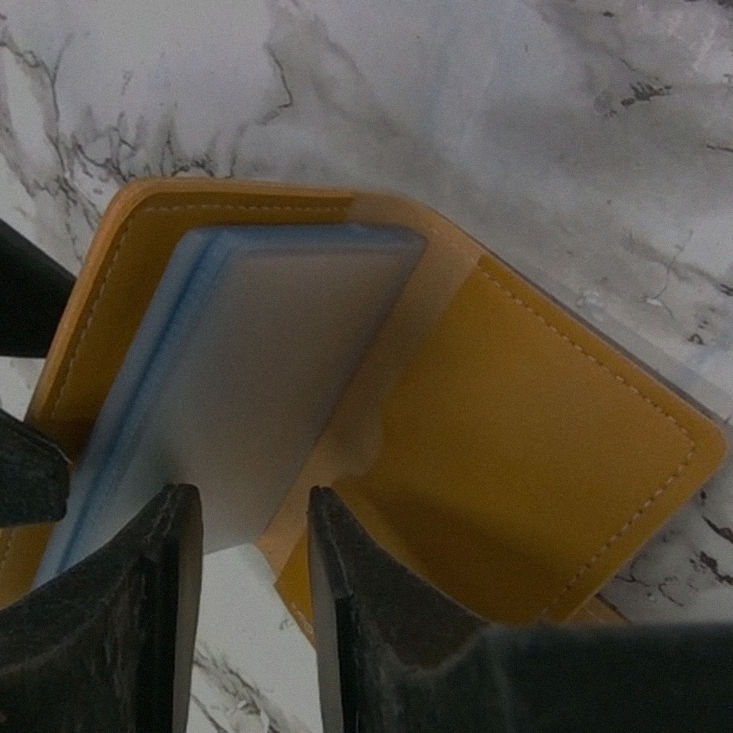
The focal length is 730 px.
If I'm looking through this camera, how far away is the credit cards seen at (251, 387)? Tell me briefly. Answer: Maybe 5.8 inches.
